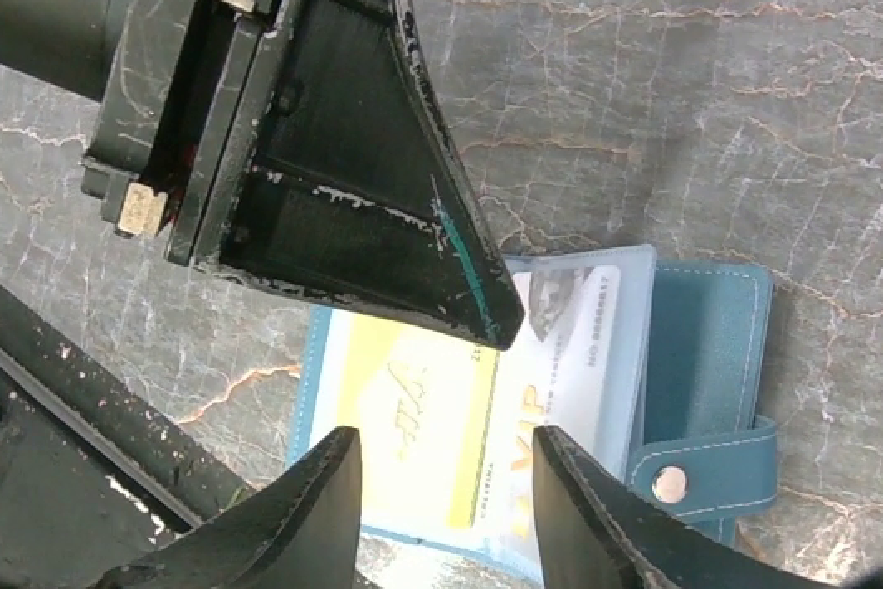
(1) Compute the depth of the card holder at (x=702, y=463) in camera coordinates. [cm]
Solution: 19.1 cm
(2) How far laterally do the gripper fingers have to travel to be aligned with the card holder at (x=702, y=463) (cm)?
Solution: 6.8 cm right
